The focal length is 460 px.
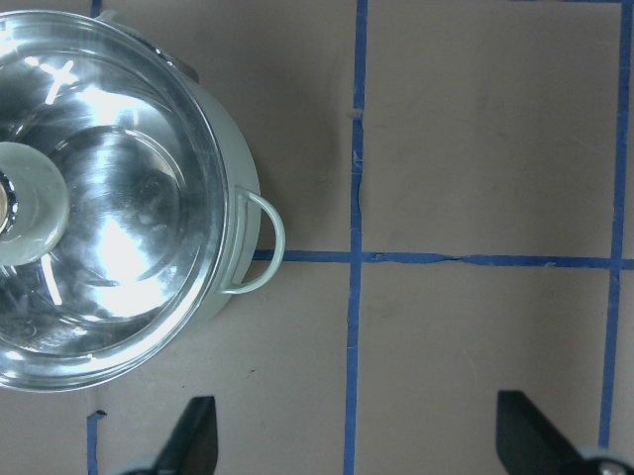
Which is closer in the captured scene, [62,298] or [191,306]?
[191,306]

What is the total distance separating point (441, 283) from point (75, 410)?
0.36m

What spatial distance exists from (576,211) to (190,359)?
0.38 meters

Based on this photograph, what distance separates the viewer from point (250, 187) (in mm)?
349

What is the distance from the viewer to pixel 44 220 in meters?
0.25

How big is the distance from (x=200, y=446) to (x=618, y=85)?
44.8 centimetres

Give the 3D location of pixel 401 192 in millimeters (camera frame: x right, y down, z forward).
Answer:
(71, -38, 414)

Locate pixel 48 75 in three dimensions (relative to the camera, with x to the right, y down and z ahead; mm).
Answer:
(-193, -111, 319)

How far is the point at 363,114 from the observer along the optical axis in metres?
0.41

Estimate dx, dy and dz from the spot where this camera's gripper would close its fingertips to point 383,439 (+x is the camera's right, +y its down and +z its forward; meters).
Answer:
(0.046, 0.131, 0.266)

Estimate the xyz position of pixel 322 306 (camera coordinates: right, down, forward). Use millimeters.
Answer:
(0, 66, 421)

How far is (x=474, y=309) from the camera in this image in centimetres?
41.7

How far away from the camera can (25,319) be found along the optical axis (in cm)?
33.3

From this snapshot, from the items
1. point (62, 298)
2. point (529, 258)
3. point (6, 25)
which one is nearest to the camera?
point (6, 25)

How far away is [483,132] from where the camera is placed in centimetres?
40.9

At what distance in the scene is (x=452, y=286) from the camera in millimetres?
417

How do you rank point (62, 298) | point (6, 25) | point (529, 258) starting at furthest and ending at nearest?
point (529, 258), point (62, 298), point (6, 25)

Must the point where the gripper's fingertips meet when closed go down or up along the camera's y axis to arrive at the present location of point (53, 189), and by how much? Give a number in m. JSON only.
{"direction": "up", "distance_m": 0.085}

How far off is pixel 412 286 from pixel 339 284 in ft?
0.22

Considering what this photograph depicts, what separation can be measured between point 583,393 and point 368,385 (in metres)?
0.20

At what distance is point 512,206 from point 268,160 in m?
0.22

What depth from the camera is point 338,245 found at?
0.42 m

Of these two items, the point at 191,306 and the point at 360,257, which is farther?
the point at 360,257

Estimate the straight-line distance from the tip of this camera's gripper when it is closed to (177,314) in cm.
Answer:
17.5

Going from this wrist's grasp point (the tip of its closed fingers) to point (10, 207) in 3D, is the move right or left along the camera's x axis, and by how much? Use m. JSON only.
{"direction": "left", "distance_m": 0.168}

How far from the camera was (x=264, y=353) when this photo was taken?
425 mm

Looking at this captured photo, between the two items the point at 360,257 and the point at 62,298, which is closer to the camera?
the point at 62,298
